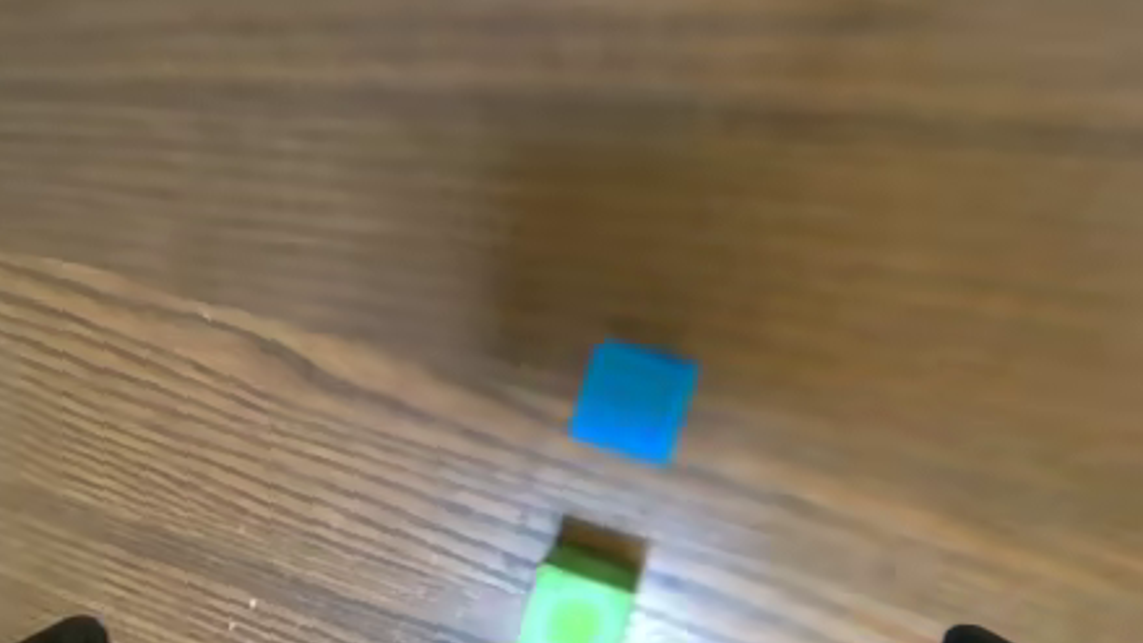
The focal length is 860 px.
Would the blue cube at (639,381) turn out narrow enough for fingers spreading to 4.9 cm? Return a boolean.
true
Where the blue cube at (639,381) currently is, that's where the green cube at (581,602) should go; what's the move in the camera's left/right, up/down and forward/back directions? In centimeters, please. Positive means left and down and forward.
[-1.4, -5.8, -0.5]
